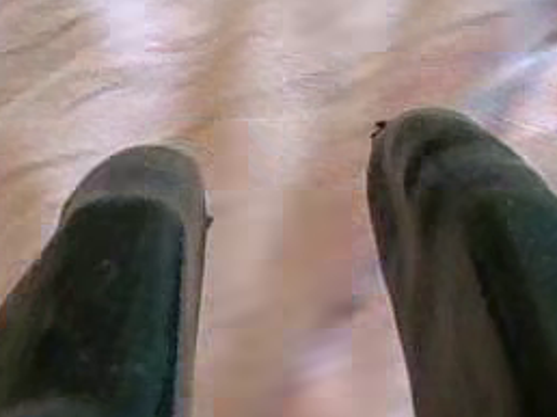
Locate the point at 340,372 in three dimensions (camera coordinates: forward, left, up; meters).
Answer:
(0.163, -0.011, -0.032)

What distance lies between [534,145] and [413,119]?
0.293ft

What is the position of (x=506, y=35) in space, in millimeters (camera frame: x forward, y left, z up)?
(194, -50, 38)

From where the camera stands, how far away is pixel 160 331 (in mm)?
68

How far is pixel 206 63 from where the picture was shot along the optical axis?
19.7 centimetres

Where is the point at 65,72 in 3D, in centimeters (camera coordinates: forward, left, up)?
(19.8, 4.8, 3.0)

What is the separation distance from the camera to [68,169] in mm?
187

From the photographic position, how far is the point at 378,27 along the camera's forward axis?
19.6 cm

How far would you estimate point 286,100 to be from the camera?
189 mm

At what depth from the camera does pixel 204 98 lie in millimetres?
192

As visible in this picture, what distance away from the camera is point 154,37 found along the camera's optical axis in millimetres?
201

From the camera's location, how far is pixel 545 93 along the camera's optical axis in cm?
19.1

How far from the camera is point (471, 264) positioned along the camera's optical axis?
7.2 centimetres
